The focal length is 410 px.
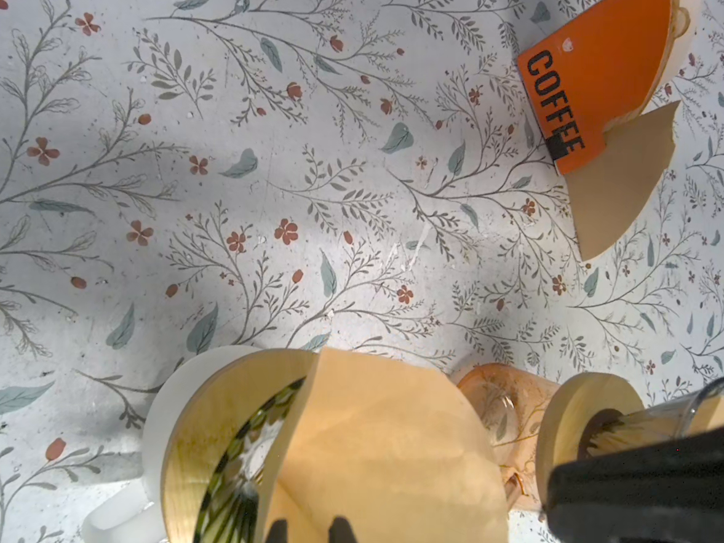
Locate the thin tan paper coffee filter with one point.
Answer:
[388, 449]

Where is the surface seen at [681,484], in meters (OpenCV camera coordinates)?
(0.070, 0.044, 0.098)

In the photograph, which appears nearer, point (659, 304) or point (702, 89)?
point (659, 304)

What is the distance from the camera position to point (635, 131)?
0.380 meters

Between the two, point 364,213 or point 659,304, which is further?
point 659,304

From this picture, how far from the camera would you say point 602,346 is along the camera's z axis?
0.451 metres

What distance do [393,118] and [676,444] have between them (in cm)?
28.4

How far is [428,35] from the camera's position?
0.371 meters

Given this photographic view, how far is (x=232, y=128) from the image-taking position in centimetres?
27.0

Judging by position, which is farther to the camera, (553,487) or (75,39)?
(75,39)

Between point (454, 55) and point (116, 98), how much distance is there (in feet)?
0.909

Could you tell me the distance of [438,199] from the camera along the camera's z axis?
1.173 ft

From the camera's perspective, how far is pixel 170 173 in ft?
0.805

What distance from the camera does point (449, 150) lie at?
1.210 feet

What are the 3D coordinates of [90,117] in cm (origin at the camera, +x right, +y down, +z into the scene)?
(-15.6, -8.2, 22.5)

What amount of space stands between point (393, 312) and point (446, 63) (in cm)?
20.6

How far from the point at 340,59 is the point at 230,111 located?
3.85 inches

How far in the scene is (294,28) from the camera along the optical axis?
30.3 cm
